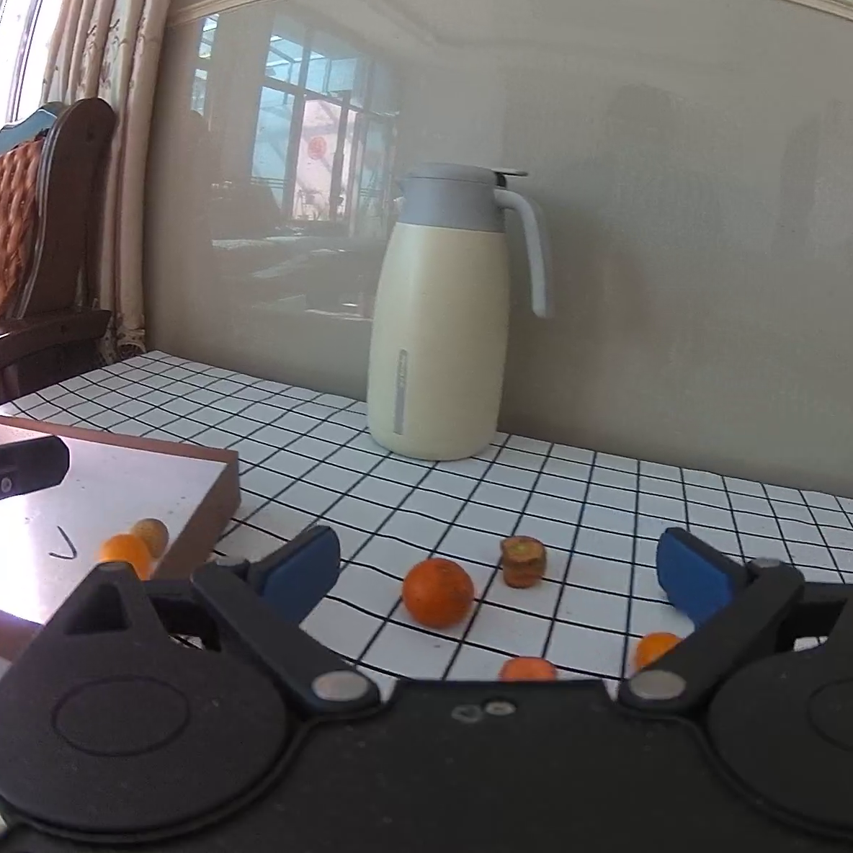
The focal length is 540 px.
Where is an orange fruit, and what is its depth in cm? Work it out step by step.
Location: (436, 588)
Endpoints: (404, 581), (471, 604)
Span in pixels = √((471 - 404)² + (604 - 581)²) = 71 px
Real span ≈ 4.0 cm
Distance = focal length · real span / span in pixels = 540 · 4.0 / 71 = 30.4 cm
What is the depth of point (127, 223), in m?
0.64
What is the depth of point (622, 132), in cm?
49.7
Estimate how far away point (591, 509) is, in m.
0.45
